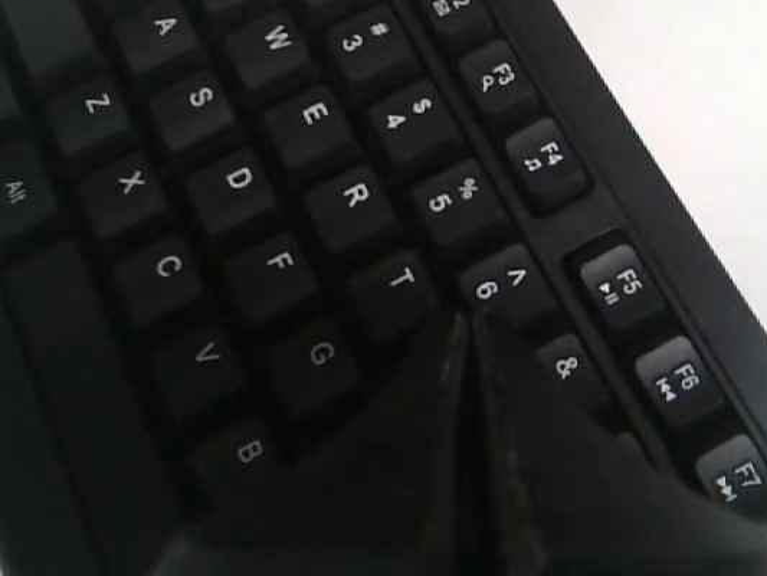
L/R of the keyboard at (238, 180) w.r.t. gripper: Left.
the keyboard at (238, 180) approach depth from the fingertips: 0.032 meters.
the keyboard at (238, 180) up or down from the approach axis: Up.
